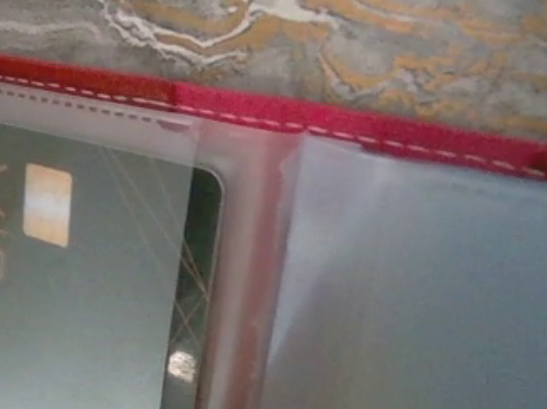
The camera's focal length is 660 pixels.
How far away does the point at <27, 173> sit from the point where this was shot (centimetres)? Number only.
9.3

How far back from the lens is the red card holder at pixel <447, 341> (centimetres)? Number only.
7.7

At what distance from the camera does the point at <119, 329> appear (centimetres)? Number only.
9.1

Could you estimate how far the point at <369, 314> is from the camera (centimetres)? Number only.
8.0

Estimate depth: the point at <479, 61>. I need it in centimetres. Number only.
7.5

Give an estimate of the distance between the point at <284, 37> and the red card holder at pixel <447, 341>. I need it in centimetres. Number only.
4.1

How far does the camera sit from the point at <284, 37> (centimetres)? Number only.
8.3

